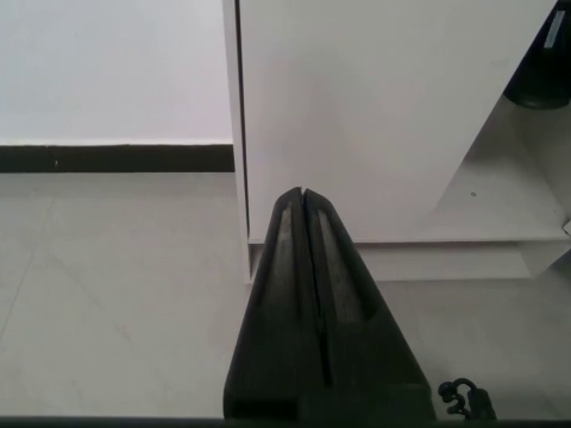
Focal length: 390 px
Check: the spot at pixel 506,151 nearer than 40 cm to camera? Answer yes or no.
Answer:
no
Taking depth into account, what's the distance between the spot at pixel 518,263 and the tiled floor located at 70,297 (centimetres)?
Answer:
approx. 65.6 cm
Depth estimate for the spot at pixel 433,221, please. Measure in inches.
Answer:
approx. 19.5 in
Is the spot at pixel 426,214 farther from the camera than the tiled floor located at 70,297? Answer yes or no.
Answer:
no
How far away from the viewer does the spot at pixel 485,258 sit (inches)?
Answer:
approx. 23.4 in
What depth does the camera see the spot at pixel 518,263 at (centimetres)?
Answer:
approx. 59.1 cm
